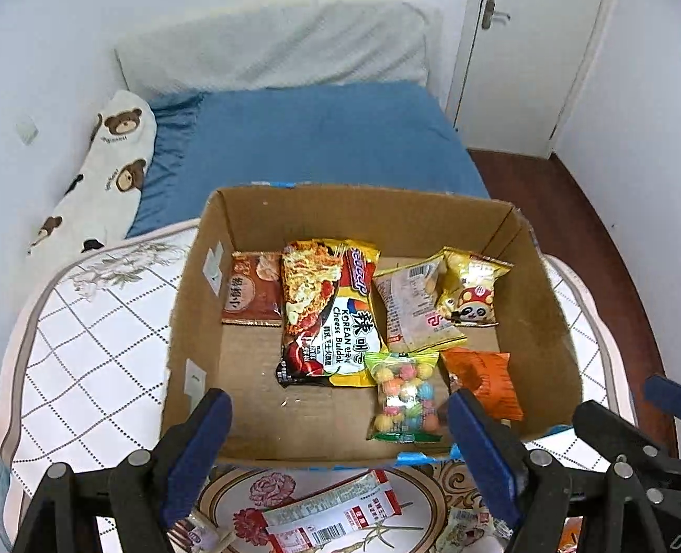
For this image, is the camera closer to the blue bed sheet @ (314,137) or not, when compared with the orange bag @ (485,380)? -> No
If you measured from the camera, would the open cardboard box @ (193,315) or the pale biscuit bag @ (411,304) be closer? -> Looks like the open cardboard box.
dist the yellow panda bag @ (472,289) to the blue bed sheet @ (314,137) in m? -> I get 0.960 m.
Determine whether the noodle packet @ (329,315) or the bear-print pillow @ (99,179) is closer to the camera. -> That would be the noodle packet.
How far off is the brown pouch @ (251,294) from whoever took this picture in m? -> Around 0.342 m.
In terms of depth, which comes first from the camera: pixel (498,88) or the yellow panda bag @ (472,289)? -> The closer one is the yellow panda bag @ (472,289).
What's the distance to pixel (394,127) from the camera position in m? -> Its depth is about 1.140 m.
